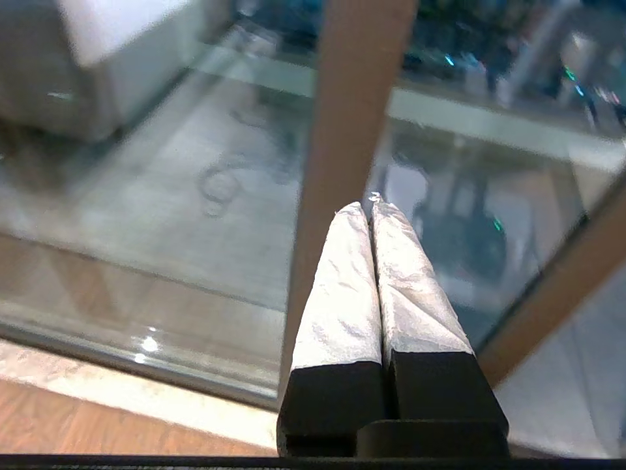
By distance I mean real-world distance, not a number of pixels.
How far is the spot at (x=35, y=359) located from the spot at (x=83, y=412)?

238 millimeters

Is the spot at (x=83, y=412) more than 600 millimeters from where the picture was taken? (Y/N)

Y

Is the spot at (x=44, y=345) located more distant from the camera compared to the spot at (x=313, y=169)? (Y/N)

Y

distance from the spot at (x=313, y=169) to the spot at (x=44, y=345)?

1135 millimeters

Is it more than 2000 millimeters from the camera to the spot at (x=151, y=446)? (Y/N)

N

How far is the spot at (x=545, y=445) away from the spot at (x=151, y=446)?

1045 millimeters

